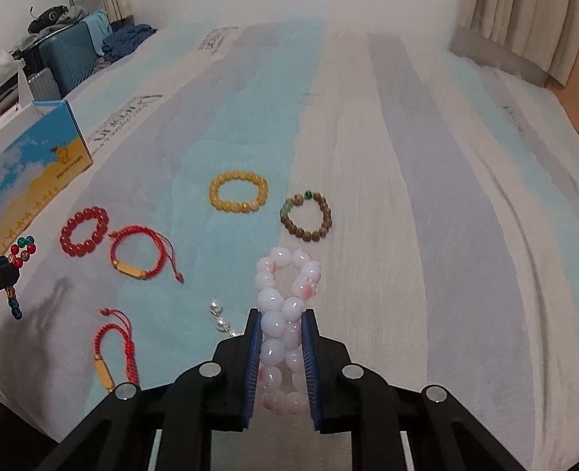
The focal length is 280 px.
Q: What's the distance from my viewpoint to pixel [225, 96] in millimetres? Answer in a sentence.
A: It's about 488 mm away.
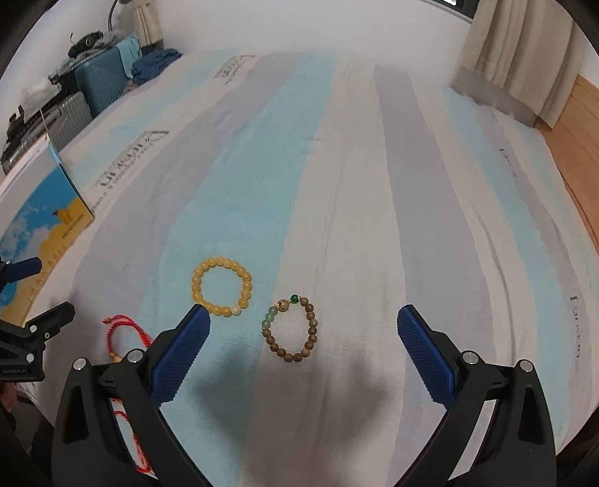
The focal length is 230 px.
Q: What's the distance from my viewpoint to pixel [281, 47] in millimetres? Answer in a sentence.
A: It's about 738 mm away.
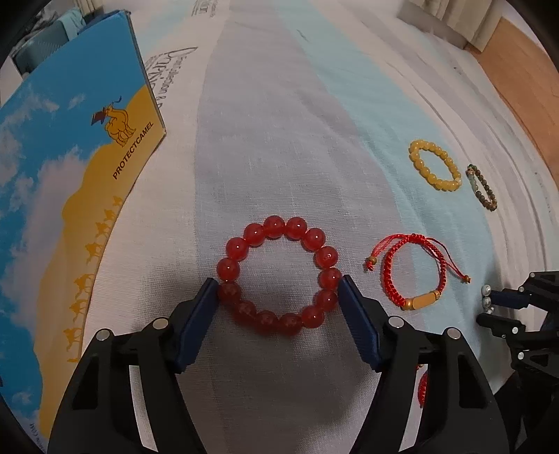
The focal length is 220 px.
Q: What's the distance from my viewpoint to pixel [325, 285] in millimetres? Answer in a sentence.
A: It's about 121 mm away.
